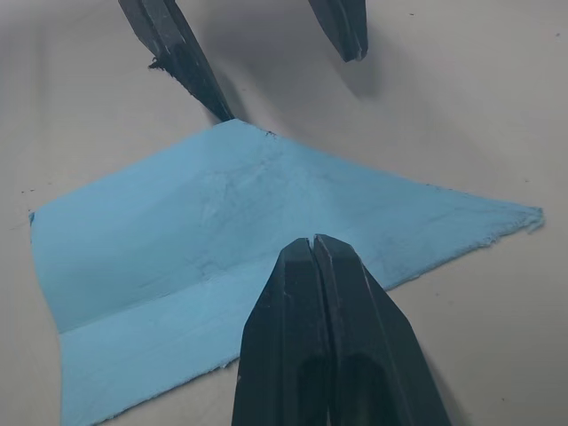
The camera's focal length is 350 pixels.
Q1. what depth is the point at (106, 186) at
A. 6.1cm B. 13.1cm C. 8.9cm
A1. B

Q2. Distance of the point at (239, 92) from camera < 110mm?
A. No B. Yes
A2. A

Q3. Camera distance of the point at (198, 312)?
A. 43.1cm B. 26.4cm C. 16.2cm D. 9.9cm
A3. D

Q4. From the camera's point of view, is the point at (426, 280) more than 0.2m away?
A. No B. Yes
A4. A

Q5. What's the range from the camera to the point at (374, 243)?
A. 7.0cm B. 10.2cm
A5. B

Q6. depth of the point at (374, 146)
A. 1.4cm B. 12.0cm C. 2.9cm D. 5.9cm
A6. B

